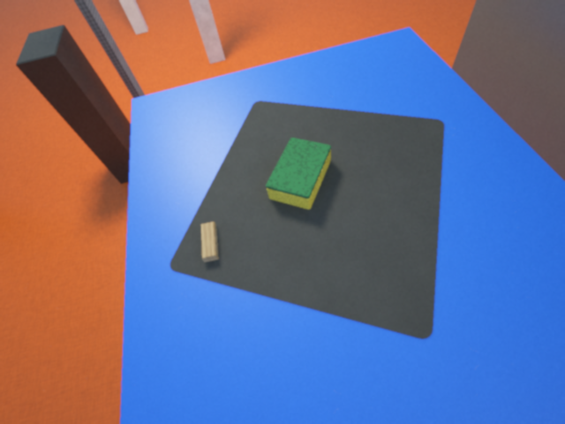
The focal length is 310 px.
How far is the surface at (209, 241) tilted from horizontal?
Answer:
1°
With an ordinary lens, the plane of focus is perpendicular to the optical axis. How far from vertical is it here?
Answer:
56°
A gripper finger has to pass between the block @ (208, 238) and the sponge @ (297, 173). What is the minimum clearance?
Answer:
9.0 centimeters
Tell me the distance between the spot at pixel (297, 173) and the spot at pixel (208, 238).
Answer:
15.9 centimeters
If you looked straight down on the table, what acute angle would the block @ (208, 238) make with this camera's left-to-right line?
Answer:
80°
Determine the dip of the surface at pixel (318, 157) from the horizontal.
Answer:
0°
